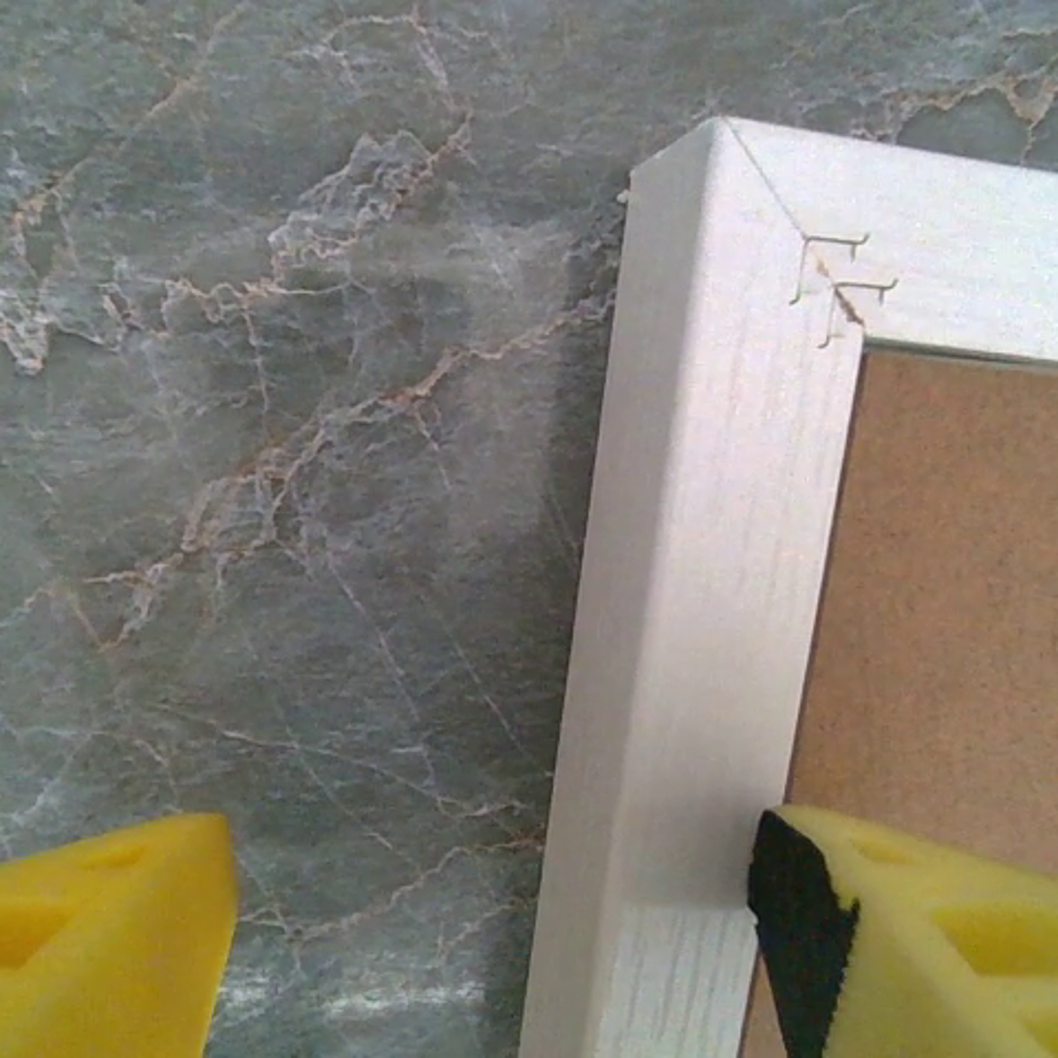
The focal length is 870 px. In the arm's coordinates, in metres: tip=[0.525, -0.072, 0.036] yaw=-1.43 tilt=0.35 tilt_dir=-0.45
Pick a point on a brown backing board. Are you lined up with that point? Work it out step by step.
Brown backing board: pixel (1001, 706)
Where the gripper would land: (465, 775)
Offset right in the image ≈ 0.065 m
Offset up in the image ≈ 0.010 m
Image right, in the arm's axes = (cos(yaw), sin(yaw)) = (cos(-1.43), sin(-1.43)) = (0.140, -0.990)
Image up, in the arm's axes = (-sin(yaw), cos(yaw)) = (0.990, 0.140)
Move = offset right · image right + offset up · image up = 0.065 · (0.140, -0.990) + 0.010 · (0.990, 0.140) = (0.019, -0.063) m
Target = tip + move = (0.525, -0.072) + (0.019, -0.063) = (0.544, -0.135) m
Distance to move = √(0.019² + (-0.063)²) = 0.066 m
Lined up (within 0.02 m)? 0.066 ≥ 0.02, so no
